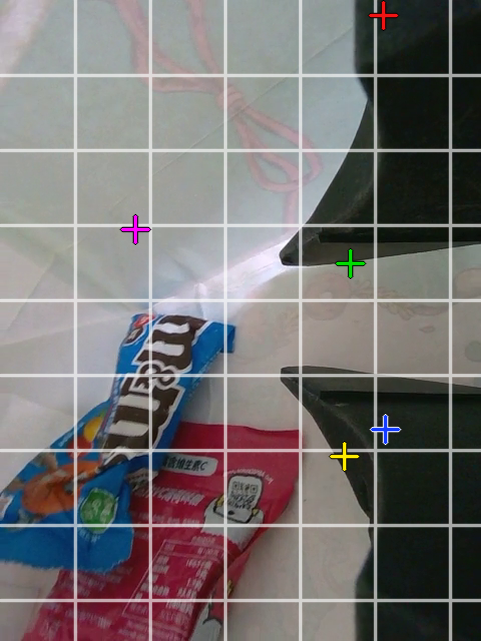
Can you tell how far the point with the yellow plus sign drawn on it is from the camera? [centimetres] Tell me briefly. Roughly 8.7 centimetres.
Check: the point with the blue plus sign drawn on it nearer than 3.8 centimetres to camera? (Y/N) N
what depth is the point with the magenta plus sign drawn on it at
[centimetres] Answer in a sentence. It's roughly 27.3 centimetres from the lens.
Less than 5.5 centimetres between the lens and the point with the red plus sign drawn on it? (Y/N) Y
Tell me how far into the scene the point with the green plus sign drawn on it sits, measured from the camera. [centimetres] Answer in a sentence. Its depth is about 21.5 centimetres.
